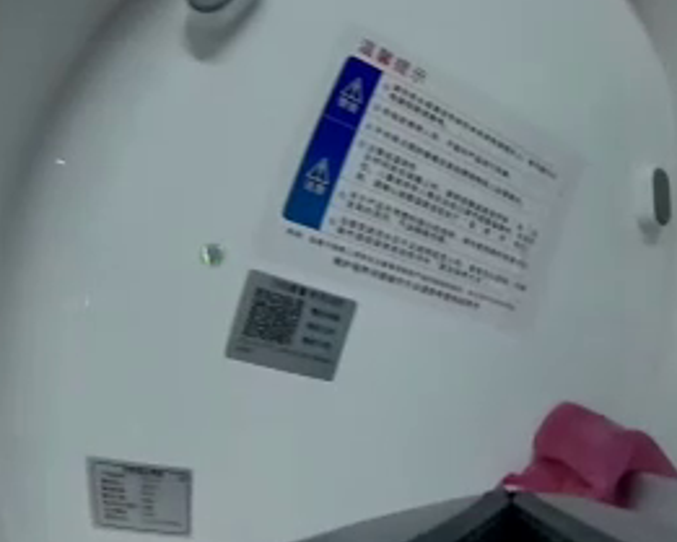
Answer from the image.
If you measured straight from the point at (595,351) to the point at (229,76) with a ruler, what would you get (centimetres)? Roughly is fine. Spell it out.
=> Twenty-five centimetres
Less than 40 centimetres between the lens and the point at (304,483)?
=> Yes
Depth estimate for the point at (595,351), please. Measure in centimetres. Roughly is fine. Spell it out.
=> Twenty centimetres
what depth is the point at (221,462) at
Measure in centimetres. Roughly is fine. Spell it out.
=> Eighteen centimetres
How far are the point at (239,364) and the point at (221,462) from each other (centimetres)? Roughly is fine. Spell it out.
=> Five centimetres
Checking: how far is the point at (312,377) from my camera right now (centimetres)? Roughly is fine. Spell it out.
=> Eighteen centimetres
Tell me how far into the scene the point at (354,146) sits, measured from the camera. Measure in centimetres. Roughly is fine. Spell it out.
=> Eighteen centimetres
